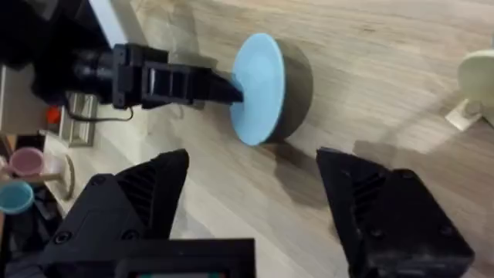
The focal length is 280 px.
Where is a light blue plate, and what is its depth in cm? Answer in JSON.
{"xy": [258, 72], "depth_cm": 29.8}
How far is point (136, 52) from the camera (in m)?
0.277
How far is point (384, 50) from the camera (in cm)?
24.7
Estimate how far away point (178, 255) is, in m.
0.097
